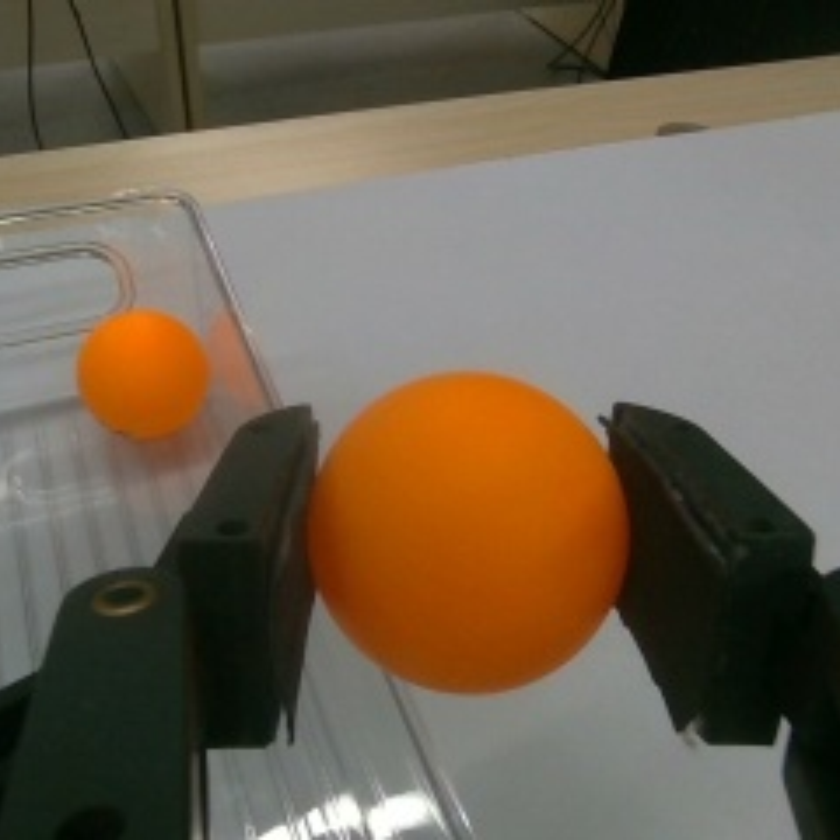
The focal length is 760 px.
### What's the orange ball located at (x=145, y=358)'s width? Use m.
Close to 0.038 metres.

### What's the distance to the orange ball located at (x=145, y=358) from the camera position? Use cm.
Approximately 22.6 centimetres.

